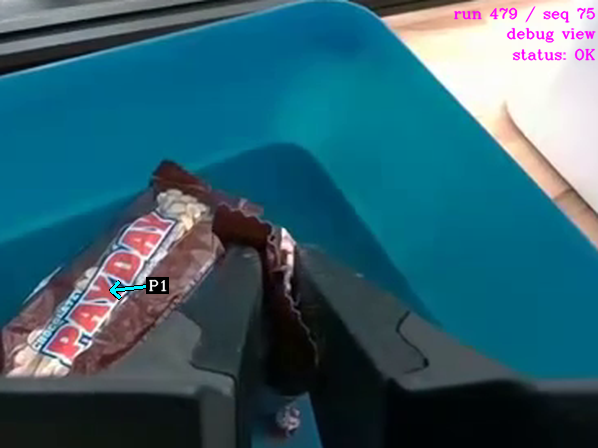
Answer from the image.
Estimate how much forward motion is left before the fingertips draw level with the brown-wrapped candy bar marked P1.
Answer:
4.1 cm
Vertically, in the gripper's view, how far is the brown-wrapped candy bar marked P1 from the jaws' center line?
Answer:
Down by 3.2 cm
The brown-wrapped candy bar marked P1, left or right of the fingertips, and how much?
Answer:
Left by 4.6 cm
